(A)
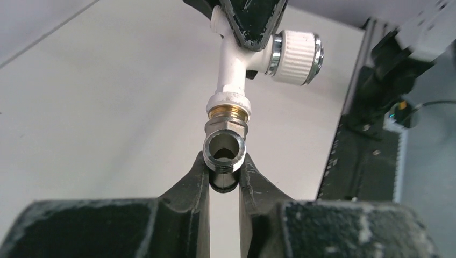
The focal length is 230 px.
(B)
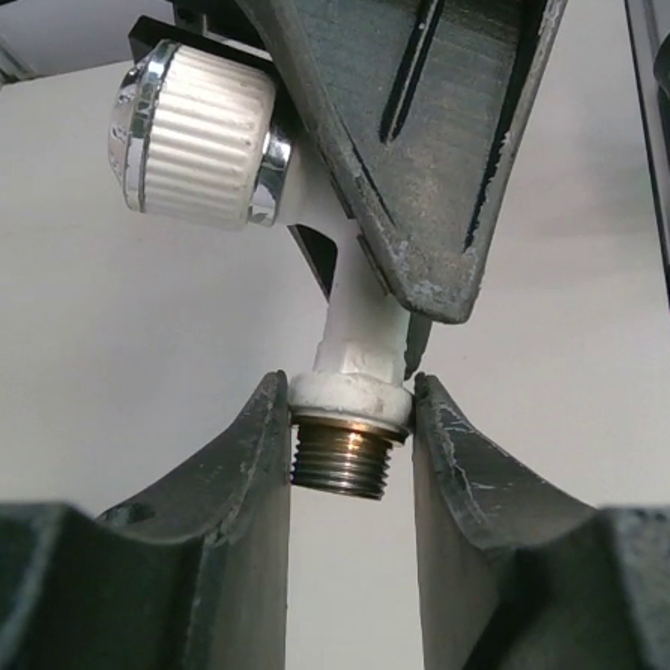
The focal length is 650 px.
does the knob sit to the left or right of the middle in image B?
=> left
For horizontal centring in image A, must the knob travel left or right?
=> left
